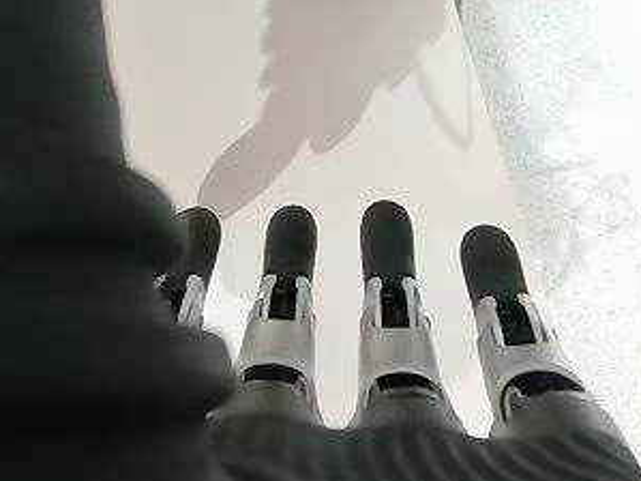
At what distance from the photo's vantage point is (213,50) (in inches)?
9.95

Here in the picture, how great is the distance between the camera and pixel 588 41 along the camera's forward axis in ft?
1.856

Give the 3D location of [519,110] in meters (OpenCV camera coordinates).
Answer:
(0.182, -0.118, 0.607)

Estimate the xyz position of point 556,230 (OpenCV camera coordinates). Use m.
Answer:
(0.216, -0.012, 0.635)

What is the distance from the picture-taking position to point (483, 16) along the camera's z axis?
0.589m

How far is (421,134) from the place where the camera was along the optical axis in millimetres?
433

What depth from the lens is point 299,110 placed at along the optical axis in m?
0.306

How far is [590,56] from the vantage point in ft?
1.868

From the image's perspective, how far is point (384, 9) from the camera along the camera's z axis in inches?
15.84

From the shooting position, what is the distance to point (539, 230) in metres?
0.641

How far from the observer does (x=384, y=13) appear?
402 millimetres
